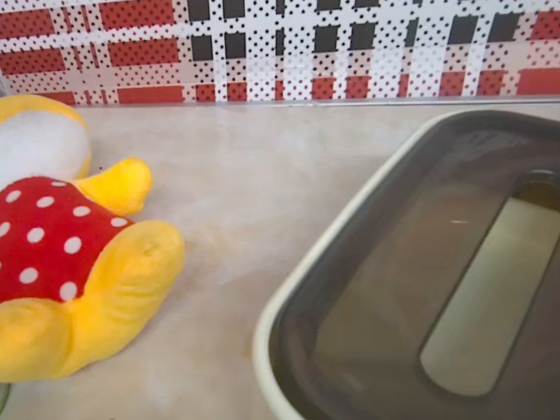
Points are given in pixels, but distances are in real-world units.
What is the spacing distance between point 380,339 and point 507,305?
48 millimetres

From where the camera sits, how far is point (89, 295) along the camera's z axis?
19.7 cm

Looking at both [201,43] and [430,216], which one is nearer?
[430,216]

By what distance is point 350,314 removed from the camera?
172 millimetres

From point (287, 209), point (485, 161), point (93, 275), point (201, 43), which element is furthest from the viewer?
point (201, 43)

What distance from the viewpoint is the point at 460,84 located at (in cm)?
47.9

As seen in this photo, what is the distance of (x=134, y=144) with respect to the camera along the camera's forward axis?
15.13 inches

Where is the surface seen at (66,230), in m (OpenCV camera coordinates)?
(-0.100, 0.009, 0.210)

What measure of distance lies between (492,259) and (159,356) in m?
0.151

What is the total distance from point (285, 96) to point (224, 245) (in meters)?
0.219

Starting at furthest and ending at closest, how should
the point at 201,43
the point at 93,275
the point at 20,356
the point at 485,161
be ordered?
1. the point at 201,43
2. the point at 485,161
3. the point at 93,275
4. the point at 20,356

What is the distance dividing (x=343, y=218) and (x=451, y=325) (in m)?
0.056

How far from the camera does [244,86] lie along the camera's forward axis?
470mm

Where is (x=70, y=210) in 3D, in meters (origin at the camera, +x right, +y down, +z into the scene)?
(-0.102, 0.000, 0.219)

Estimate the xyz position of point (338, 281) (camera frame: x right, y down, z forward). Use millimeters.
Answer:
(19, 25, 182)

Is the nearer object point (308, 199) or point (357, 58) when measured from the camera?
point (308, 199)

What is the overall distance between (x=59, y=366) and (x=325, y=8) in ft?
1.151

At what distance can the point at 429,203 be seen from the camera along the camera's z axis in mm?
220

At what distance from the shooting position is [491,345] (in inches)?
6.69

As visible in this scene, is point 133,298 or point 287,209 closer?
point 133,298

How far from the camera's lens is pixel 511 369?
0.531 ft

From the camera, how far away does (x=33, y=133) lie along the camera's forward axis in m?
0.243

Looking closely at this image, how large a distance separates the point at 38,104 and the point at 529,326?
25.4 cm
